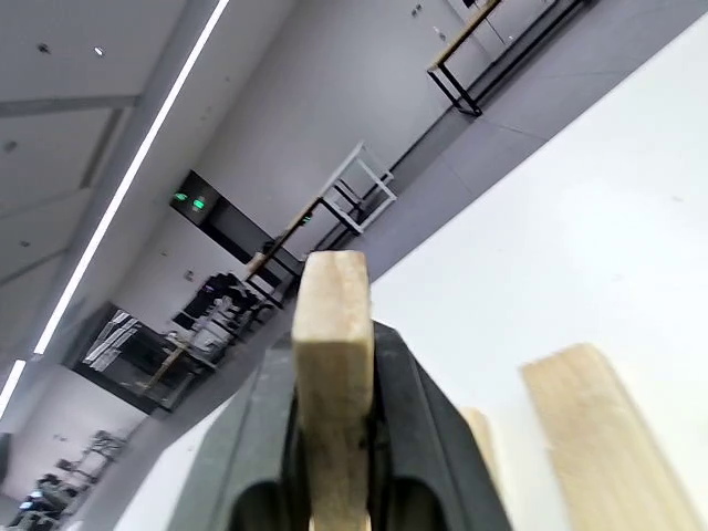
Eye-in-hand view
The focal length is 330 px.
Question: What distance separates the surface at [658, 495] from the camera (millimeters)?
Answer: 118

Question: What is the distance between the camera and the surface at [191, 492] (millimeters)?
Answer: 54

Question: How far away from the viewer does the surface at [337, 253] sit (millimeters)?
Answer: 83

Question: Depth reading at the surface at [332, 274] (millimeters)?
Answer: 75

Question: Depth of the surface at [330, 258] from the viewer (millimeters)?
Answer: 82

